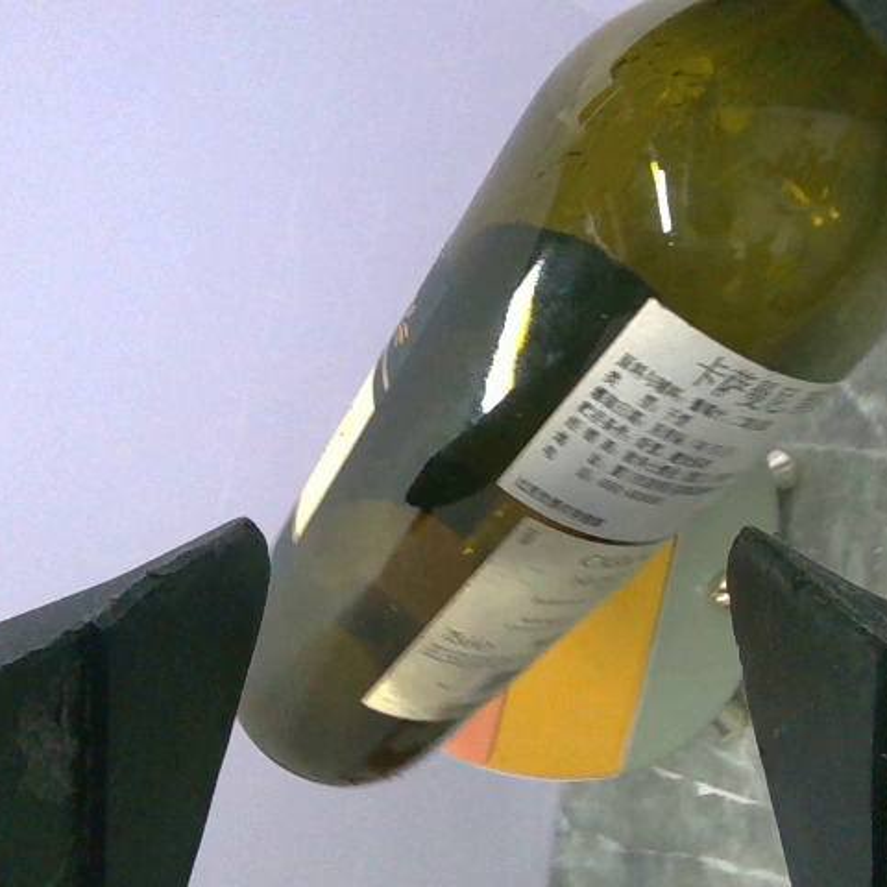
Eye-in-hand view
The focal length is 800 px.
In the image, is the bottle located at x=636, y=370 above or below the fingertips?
above
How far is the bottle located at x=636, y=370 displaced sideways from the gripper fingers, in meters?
right: 0.022 meters
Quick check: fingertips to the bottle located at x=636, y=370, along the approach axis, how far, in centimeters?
0.5 centimeters
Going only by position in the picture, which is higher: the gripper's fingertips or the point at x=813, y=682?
the gripper's fingertips
